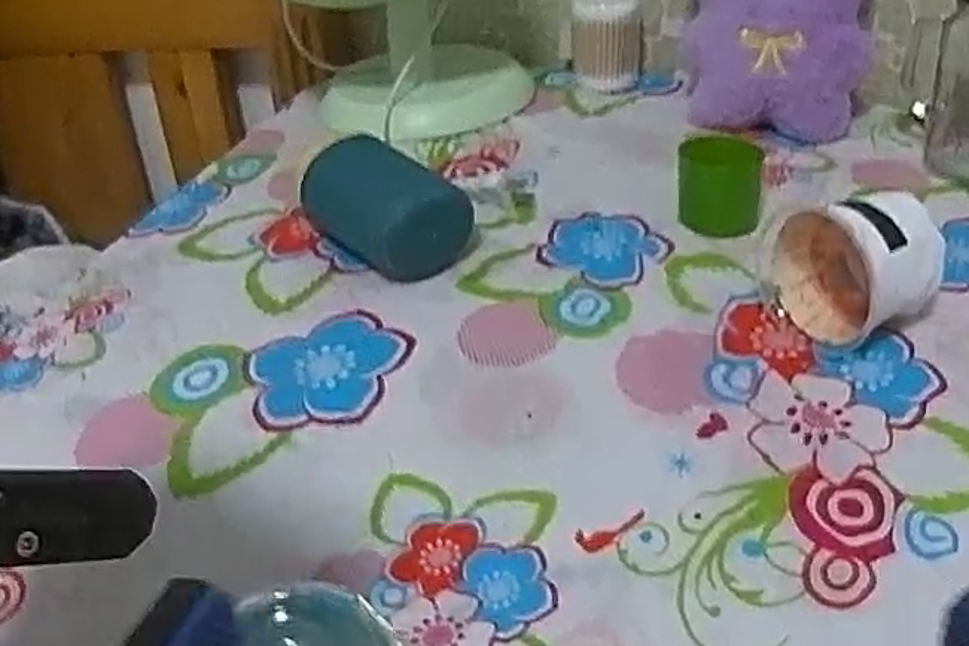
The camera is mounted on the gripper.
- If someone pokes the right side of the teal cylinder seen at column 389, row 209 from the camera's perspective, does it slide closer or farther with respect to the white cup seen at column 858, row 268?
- farther
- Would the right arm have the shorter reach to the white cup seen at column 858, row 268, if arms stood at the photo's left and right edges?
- yes
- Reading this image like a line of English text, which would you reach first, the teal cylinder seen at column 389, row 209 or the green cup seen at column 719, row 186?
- the teal cylinder
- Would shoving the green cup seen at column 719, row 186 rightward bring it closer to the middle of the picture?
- no
